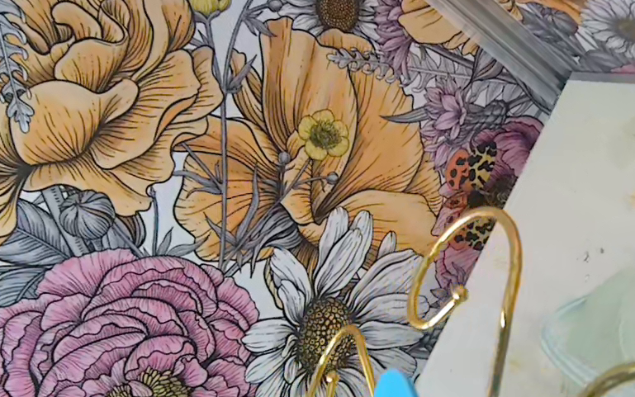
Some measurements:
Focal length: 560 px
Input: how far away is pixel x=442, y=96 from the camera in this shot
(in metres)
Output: 0.739 m.
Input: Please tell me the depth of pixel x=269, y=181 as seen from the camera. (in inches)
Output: 27.8 in.
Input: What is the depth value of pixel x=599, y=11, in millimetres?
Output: 560 mm.
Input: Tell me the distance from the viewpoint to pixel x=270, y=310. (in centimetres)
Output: 73.0 cm.
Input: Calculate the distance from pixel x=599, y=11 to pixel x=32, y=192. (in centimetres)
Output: 62.2 cm.
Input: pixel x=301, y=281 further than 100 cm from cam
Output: No.
